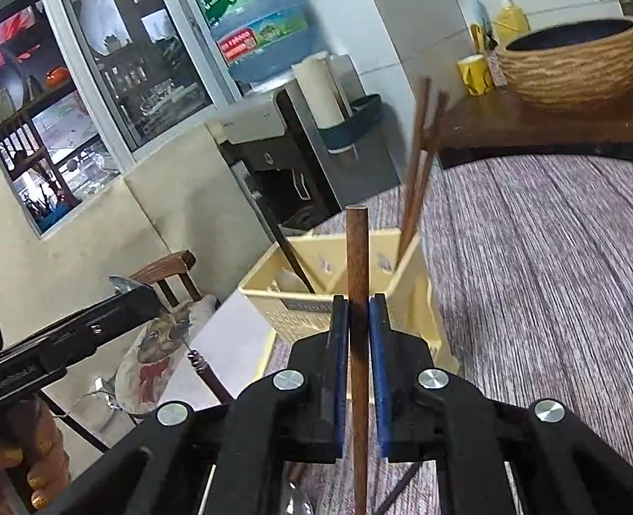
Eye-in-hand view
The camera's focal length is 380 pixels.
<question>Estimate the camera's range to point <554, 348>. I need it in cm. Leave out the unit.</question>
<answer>27.9</answer>
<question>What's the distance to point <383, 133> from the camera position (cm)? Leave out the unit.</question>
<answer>101.1</answer>
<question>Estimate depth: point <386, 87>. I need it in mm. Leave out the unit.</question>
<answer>894</answer>
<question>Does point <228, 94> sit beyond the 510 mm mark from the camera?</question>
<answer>Yes.</answer>
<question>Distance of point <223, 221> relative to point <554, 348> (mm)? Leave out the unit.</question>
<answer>995</answer>
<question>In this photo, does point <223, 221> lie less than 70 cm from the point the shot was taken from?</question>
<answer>No.</answer>
